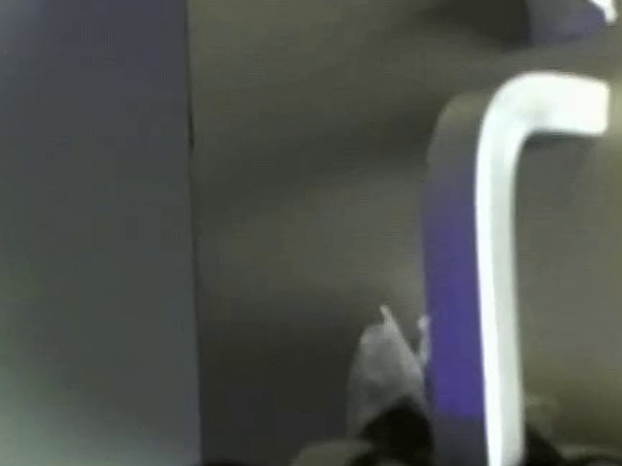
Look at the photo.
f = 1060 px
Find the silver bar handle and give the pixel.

(467, 276)

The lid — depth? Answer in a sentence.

I can't see the lid here.

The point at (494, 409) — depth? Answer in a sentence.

Its depth is about 134 mm.

